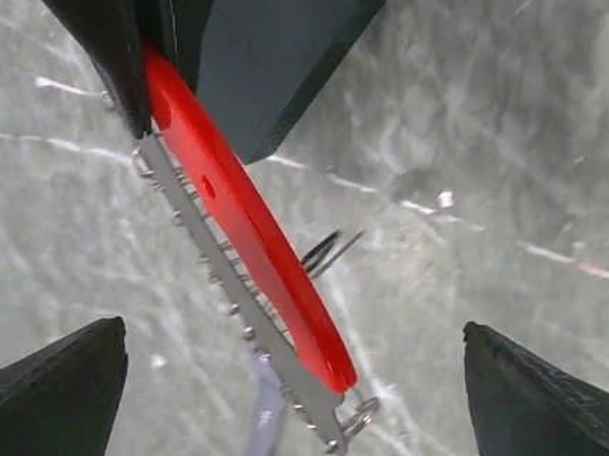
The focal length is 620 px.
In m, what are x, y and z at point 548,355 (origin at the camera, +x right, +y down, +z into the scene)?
(0.113, 0.059, 0.280)

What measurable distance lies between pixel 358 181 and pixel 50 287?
302 mm

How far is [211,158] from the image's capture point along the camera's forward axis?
0.144 m

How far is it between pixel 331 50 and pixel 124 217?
0.207 meters

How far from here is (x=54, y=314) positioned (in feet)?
1.643

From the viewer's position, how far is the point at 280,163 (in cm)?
32.9

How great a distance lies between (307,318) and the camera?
140 millimetres

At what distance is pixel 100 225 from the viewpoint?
0.431 m

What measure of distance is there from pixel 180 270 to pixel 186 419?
126 millimetres

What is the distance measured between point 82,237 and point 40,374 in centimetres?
36.0

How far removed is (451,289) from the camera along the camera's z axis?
0.297m

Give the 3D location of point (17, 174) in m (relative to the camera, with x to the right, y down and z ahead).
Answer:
(-0.213, -0.039, 0.464)

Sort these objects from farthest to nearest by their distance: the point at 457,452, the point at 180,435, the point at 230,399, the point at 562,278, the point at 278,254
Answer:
the point at 180,435 → the point at 230,399 → the point at 457,452 → the point at 562,278 → the point at 278,254

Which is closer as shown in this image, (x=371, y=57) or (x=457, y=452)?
(x=371, y=57)

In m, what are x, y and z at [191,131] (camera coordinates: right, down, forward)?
(-0.026, -0.022, 0.147)

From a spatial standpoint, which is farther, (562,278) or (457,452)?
(457,452)

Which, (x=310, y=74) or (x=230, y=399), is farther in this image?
(x=230, y=399)

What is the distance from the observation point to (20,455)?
0.097 metres

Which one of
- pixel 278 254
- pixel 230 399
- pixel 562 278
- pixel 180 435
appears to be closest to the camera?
pixel 278 254

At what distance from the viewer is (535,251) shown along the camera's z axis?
268mm

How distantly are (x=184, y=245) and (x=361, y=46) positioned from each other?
0.573 ft

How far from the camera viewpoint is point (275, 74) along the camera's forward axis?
0.929 ft

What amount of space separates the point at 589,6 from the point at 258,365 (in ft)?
0.863
